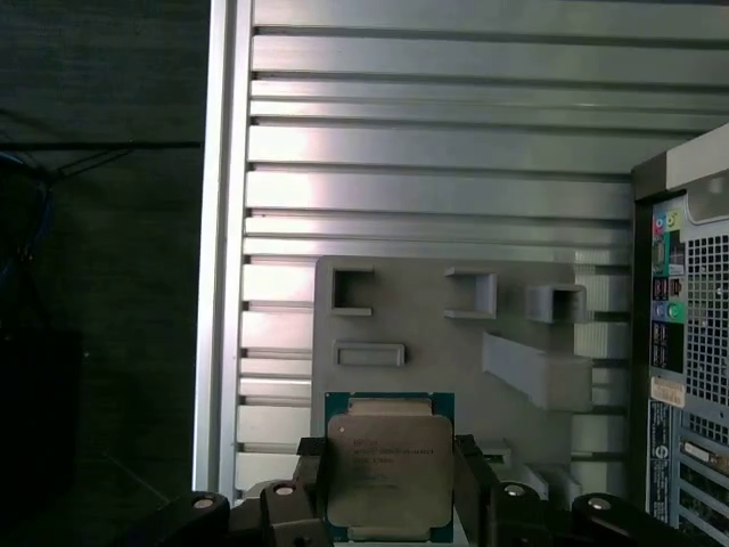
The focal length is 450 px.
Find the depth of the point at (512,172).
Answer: 39.1cm.
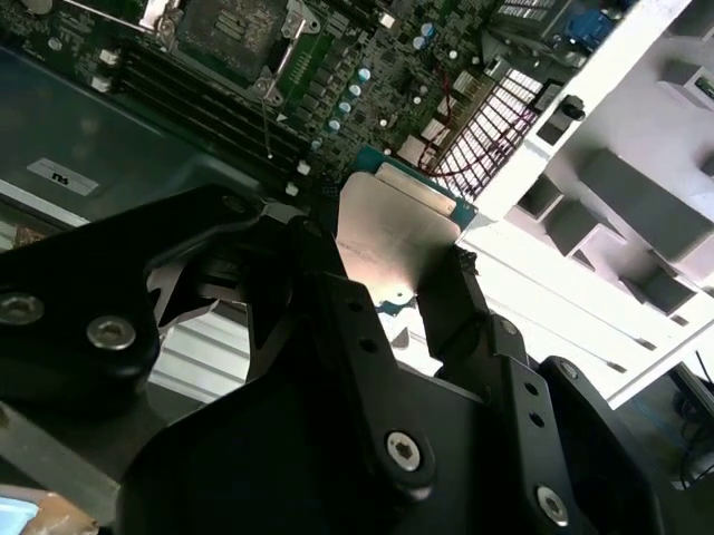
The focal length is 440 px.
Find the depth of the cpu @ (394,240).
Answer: 14.6cm.
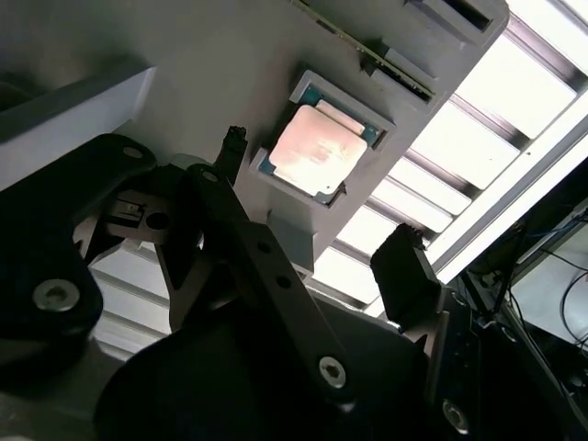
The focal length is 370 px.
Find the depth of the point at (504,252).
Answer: 118.4cm.
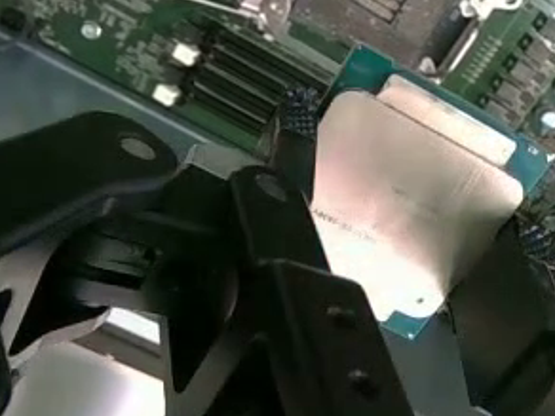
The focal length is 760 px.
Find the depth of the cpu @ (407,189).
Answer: 14.4cm.
